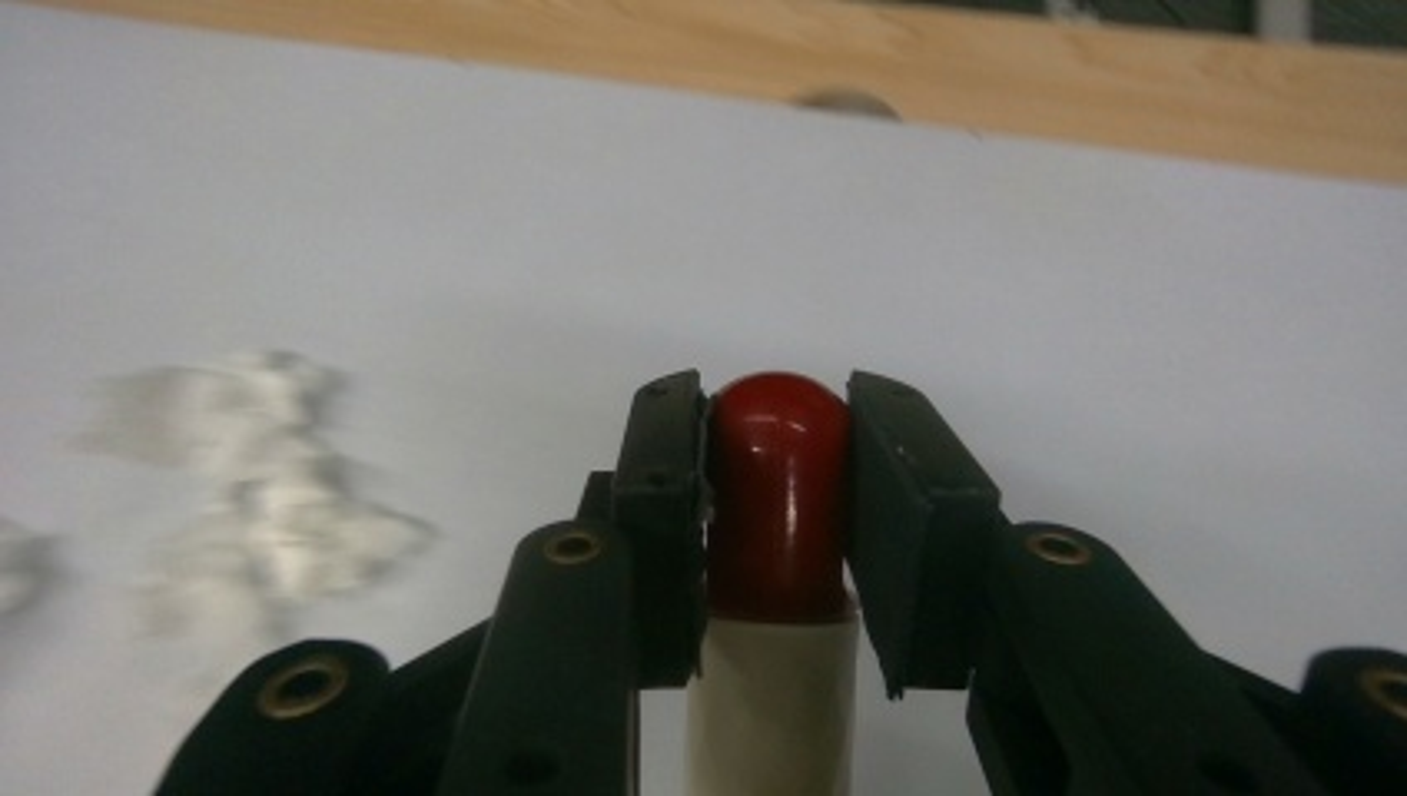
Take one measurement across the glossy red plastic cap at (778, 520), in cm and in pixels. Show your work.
True size ≈ 3.2 cm
Opposite edges: (778, 373), (778, 621)
Size in the image = 621 − 373 = 248 px
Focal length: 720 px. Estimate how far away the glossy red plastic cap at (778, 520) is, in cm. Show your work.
Distance from the camera = focal length × true size ÷ size in the image = 720 × 3.2 ÷ 248 = 9.3 cm
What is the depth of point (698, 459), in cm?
8.5
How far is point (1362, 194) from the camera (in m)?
0.22
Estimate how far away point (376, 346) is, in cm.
22.2
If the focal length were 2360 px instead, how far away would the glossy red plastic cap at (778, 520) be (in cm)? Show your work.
Distance from the camera = focal length × true size ÷ size in the image = 2360 × 3.2 ÷ 248 = 30.5 cm
